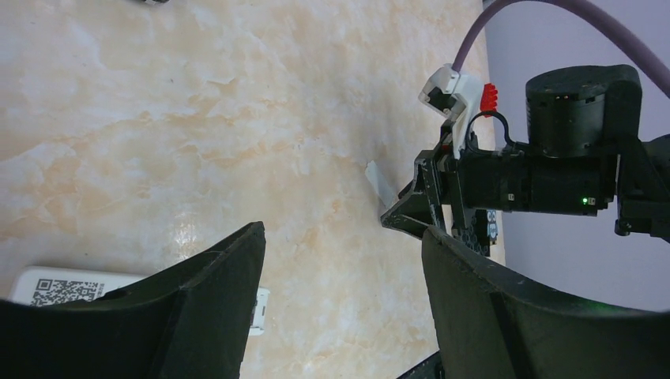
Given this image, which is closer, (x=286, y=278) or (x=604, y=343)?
(x=604, y=343)

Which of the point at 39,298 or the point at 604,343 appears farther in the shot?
the point at 39,298

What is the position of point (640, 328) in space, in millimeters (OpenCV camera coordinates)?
(37, 17, 42)

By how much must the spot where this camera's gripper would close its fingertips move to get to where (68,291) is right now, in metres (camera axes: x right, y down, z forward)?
(-0.141, 0.033, 0.025)

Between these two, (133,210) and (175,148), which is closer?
(133,210)

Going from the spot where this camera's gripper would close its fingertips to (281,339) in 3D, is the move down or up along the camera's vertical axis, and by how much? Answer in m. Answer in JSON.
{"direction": "down", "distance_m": 0.110}

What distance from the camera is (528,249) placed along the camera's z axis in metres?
0.757

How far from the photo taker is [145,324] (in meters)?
0.061

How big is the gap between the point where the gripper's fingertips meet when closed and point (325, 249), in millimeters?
197

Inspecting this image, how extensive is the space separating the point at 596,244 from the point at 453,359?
73.9 cm

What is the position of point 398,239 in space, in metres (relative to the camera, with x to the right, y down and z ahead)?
(0.074, 0.064, 0.438)

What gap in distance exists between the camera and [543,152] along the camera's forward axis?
0.274 metres

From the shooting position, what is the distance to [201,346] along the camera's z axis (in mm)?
86

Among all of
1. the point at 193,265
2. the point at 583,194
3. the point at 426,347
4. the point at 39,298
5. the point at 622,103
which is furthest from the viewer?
the point at 426,347

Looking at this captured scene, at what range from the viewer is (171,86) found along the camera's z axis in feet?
0.798

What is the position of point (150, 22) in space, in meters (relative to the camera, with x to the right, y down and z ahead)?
(-0.133, -0.117, 0.236)

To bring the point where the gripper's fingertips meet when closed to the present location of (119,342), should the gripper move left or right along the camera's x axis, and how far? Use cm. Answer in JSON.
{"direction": "left", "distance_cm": 3.6}

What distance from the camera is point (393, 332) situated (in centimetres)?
41.2

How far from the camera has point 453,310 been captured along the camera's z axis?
107mm

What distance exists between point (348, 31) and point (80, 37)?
273mm

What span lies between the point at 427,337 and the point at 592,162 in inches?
12.35

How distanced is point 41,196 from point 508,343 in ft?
0.762

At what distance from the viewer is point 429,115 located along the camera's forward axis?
53.1 cm

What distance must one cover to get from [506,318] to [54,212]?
228 millimetres

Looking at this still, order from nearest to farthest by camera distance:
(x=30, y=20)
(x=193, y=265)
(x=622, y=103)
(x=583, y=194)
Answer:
1. (x=193, y=265)
2. (x=30, y=20)
3. (x=622, y=103)
4. (x=583, y=194)

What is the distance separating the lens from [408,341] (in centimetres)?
43.3

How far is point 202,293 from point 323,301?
0.261m
